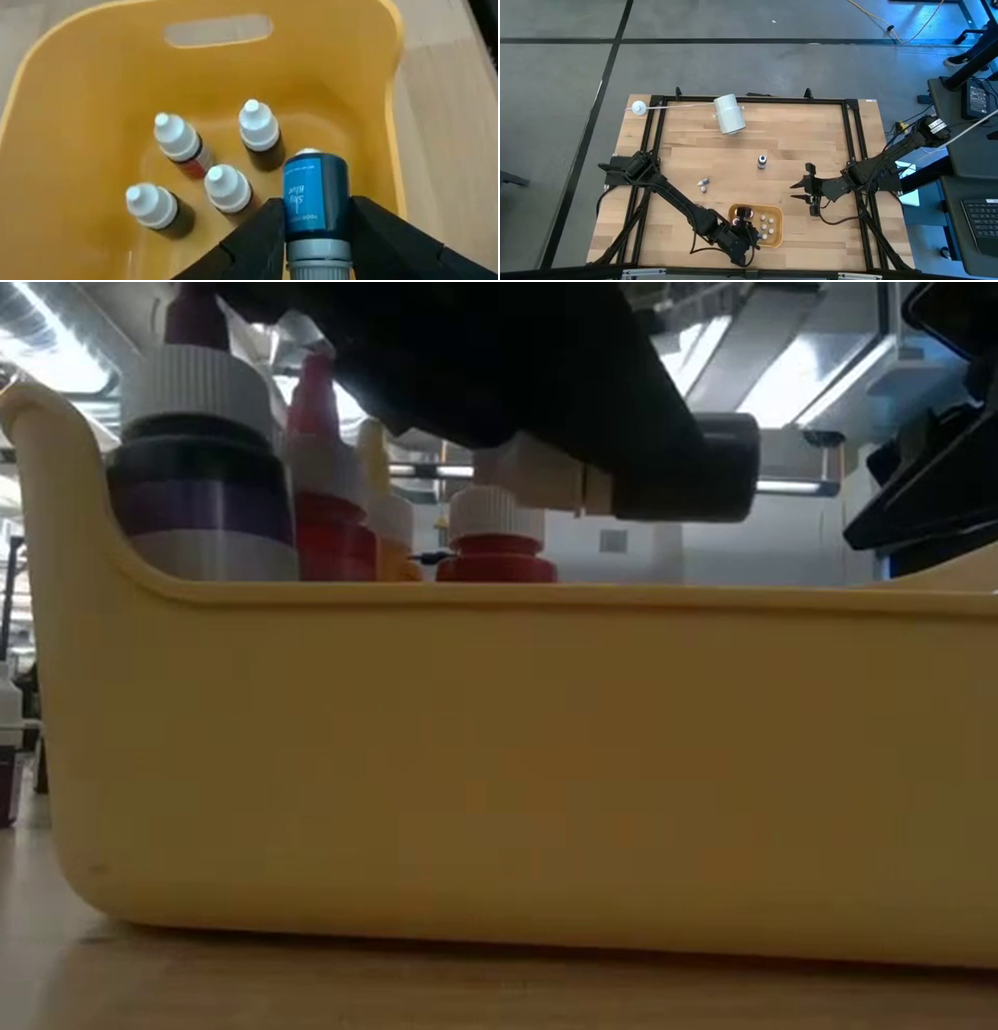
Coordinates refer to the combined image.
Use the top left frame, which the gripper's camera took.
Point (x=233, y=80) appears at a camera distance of 19.0 centimeters.
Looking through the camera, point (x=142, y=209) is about 15.4 centimeters away.
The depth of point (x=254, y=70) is 18.3 centimeters.
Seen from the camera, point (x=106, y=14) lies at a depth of 15.9 centimeters.
